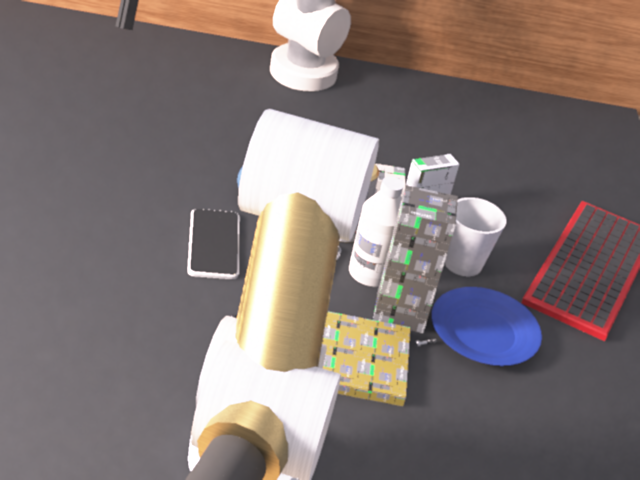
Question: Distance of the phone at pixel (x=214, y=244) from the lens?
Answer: 1.57 meters

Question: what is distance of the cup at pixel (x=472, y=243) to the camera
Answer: 1.56 meters

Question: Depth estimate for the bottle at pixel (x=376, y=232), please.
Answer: 1.50 meters

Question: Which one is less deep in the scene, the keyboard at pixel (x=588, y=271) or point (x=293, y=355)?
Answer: Point (x=293, y=355)

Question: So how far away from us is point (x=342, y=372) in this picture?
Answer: 1.39 meters

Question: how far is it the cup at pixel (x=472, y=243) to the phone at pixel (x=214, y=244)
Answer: 0.38 meters

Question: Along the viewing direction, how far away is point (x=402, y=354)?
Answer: 1.44 meters

